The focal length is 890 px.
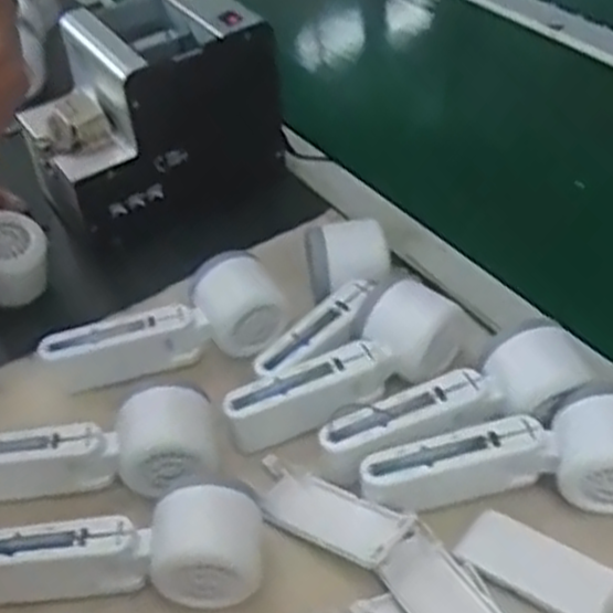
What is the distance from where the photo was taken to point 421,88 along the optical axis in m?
1.508

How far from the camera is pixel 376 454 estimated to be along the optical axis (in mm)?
504

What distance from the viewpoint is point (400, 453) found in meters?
0.505

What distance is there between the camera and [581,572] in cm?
47.2

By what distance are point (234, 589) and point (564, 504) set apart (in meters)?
0.201

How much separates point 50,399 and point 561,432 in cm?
32.3

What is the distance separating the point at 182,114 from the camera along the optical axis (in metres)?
0.693

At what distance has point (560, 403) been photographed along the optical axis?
516 millimetres

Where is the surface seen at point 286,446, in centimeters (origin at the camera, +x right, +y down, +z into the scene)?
(-1.2, 8.8, 55.1)

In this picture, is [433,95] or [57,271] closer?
[57,271]

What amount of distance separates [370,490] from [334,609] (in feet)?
0.225

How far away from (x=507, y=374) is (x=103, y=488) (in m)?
0.256

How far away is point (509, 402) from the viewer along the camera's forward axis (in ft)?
1.749

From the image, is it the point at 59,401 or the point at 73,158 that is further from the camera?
the point at 73,158

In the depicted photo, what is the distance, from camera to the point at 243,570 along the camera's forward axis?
1.486 ft

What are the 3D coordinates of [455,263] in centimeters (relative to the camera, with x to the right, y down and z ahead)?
(11.8, -3.3, 71.7)

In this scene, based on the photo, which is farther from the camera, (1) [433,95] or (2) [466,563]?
(1) [433,95]

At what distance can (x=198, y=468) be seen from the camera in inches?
19.94

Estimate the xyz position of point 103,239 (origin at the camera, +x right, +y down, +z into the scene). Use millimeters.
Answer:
(-163, -54, 706)

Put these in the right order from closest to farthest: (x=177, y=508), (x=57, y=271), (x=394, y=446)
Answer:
(x=177, y=508), (x=394, y=446), (x=57, y=271)

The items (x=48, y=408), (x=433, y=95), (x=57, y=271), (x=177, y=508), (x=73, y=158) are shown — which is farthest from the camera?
(x=433, y=95)

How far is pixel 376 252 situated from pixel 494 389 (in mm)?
145

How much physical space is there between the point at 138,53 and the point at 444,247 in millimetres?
282
